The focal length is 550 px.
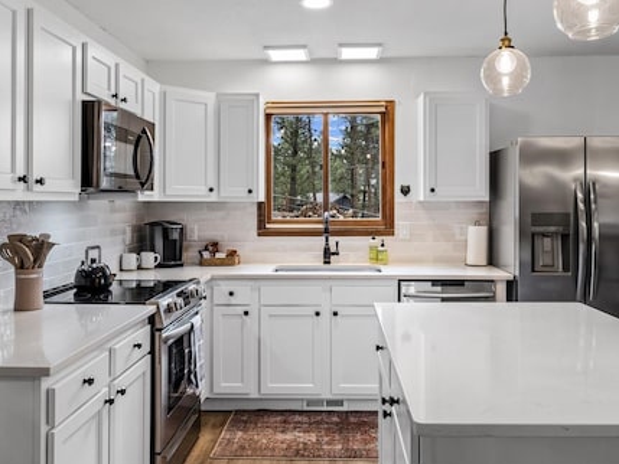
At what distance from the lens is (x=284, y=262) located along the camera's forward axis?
428 centimetres

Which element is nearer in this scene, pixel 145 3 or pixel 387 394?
pixel 387 394

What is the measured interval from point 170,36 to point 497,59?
7.61 feet

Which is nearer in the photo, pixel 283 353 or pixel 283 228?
pixel 283 353

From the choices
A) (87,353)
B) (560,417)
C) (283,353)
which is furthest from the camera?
(283,353)

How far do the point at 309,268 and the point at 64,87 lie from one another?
2267 millimetres

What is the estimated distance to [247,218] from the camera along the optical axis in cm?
430

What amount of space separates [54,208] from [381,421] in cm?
198

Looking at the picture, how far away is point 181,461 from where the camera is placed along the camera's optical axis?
117 inches

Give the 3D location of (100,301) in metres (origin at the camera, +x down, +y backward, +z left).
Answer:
(0.33, -2.62, 0.98)

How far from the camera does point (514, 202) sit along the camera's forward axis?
343 cm

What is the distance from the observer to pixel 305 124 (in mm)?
4329

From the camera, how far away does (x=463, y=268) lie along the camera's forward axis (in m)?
3.85

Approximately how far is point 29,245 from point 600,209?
3.13 meters

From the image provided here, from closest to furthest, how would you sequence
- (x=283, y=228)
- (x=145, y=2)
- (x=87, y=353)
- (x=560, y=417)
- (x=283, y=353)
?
(x=560, y=417) → (x=87, y=353) → (x=145, y=2) → (x=283, y=353) → (x=283, y=228)

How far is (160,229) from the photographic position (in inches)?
158

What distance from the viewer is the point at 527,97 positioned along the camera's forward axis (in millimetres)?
4086

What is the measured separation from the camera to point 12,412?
5.48 feet

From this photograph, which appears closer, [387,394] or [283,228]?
[387,394]

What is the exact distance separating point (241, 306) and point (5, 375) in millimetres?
2044

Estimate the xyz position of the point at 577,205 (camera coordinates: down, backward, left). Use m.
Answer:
(-0.16, -3.31, -1.65)

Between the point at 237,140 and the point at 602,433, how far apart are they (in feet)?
10.6

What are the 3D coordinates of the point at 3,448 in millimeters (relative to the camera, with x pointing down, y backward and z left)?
(639, -1674, 903)
